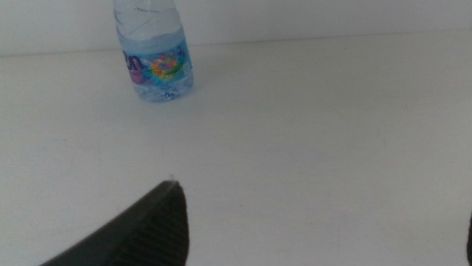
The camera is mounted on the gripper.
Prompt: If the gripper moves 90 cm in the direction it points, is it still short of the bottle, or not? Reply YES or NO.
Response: NO

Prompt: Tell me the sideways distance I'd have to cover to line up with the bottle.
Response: 16.4 cm left

